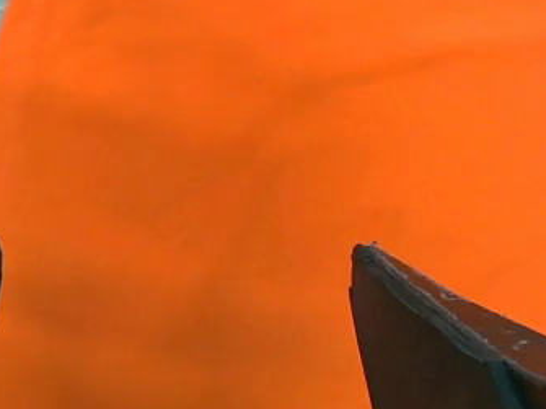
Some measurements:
the orange cloth near (318, 20) left/right from fingers:
61 mm right.
